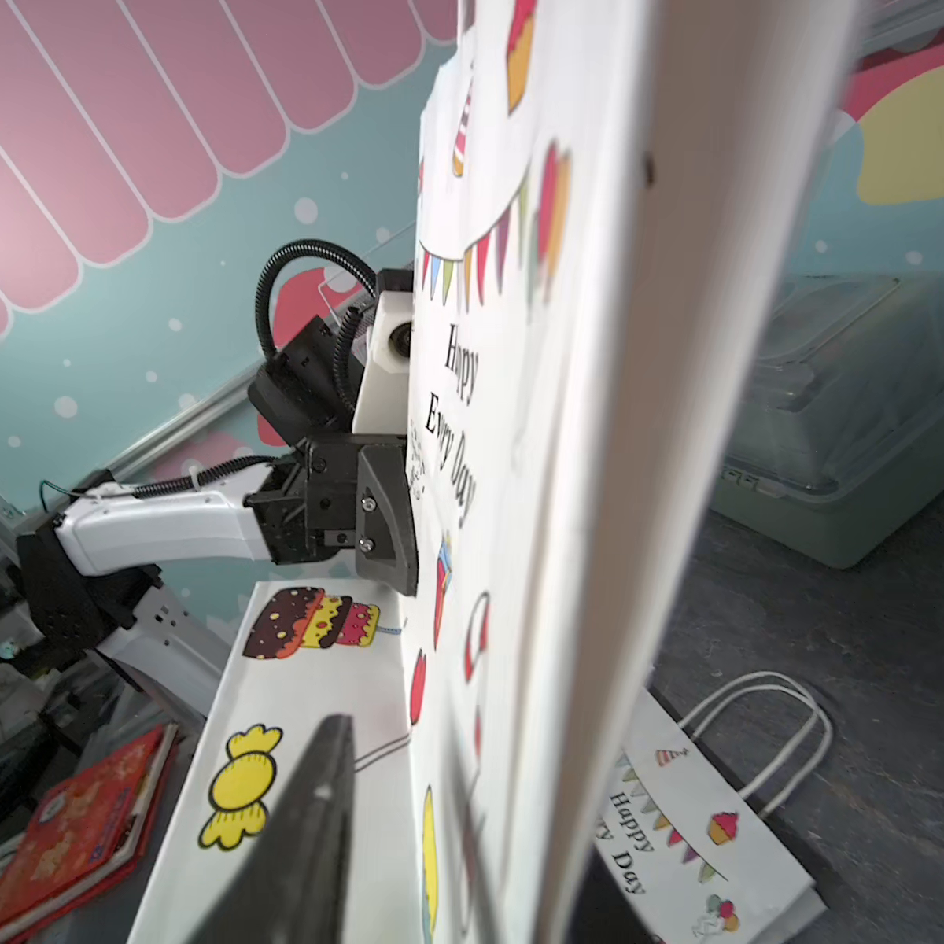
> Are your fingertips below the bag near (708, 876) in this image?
No.
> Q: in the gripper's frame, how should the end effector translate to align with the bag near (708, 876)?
Right 21 cm; down 35 cm.
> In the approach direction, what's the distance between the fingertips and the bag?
16 cm.
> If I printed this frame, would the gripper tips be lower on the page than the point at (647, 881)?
No.
